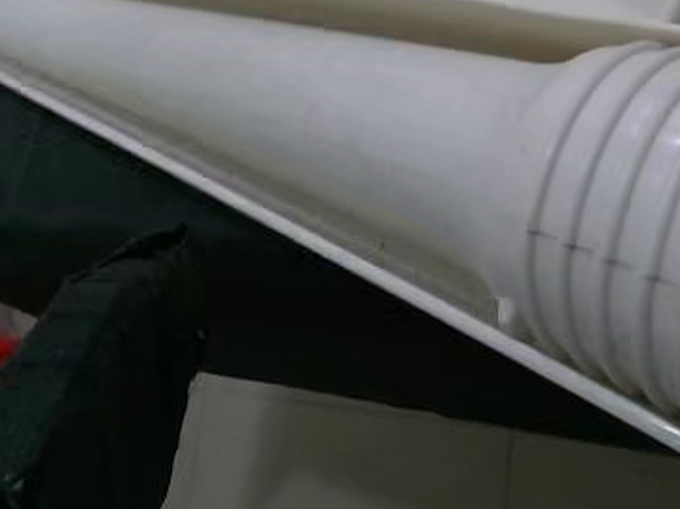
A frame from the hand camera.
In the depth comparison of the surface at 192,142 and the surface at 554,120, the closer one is the surface at 554,120.
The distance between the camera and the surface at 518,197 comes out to 90 mm.
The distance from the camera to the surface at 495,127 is 99 mm.
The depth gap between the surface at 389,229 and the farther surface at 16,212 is 197 mm.
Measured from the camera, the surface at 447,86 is 111 mm away.
